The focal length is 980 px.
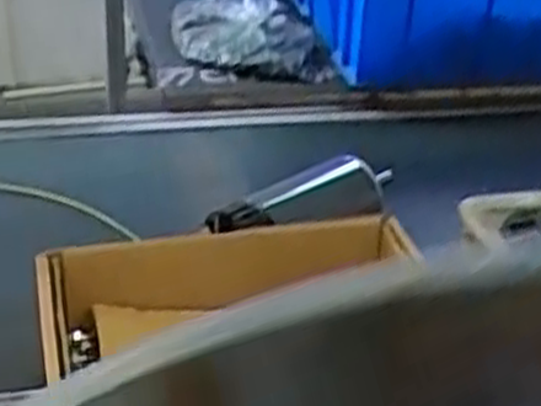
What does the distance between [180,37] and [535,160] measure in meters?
0.510

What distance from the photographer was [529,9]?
121.0 cm

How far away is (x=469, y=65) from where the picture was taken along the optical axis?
127.5 cm

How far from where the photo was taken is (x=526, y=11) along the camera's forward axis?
1.216 metres

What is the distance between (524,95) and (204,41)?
0.427 m

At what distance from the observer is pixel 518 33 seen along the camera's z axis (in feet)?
4.044

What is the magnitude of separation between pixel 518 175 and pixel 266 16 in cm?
41.2

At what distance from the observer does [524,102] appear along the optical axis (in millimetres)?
1299

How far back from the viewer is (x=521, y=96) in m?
1.293

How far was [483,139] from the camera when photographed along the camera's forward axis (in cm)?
135.1

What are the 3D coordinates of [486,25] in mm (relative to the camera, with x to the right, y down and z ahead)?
(271, -223, 1223)

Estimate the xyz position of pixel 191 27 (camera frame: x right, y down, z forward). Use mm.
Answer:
(-105, -233, 1308)

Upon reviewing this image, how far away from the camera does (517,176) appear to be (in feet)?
4.479

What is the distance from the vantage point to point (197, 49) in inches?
50.58

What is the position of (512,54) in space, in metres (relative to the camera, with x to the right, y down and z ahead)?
(0.311, -0.191, 1.253)
